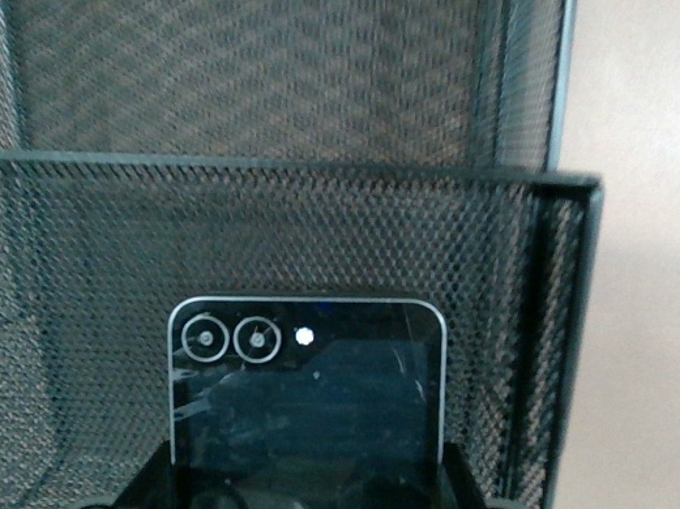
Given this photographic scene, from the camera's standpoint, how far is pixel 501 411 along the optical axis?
0.563ft

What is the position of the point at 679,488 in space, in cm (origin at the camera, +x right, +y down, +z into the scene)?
(20.8, 14.4, 29.7)

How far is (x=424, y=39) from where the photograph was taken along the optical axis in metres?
0.253

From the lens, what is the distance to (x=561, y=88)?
140mm

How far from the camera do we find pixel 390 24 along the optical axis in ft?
0.827

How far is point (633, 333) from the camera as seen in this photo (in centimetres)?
27.9

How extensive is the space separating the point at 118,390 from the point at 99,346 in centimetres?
2.9

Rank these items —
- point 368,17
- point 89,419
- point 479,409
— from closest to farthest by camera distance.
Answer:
1. point 479,409
2. point 368,17
3. point 89,419

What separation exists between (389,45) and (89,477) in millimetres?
304

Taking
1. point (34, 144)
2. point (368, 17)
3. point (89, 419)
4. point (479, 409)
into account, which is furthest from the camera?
point (89, 419)

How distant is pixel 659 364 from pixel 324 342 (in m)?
0.244

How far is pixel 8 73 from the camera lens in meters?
0.262

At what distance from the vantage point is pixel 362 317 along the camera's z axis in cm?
13.1

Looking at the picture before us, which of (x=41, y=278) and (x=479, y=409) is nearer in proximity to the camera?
(x=479, y=409)

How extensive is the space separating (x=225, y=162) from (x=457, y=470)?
175mm

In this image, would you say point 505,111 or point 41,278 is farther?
point 41,278

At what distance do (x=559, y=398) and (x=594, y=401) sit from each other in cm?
17.4

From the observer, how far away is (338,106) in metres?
0.261

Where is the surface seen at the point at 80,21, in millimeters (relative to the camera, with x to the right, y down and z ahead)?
(-130, -117, 259)

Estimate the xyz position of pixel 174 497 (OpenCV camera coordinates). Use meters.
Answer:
(-0.045, 0.066, 0.134)

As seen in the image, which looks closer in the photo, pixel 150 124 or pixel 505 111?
pixel 505 111

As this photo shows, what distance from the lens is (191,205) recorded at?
0.273 m

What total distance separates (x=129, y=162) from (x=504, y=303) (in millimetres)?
202
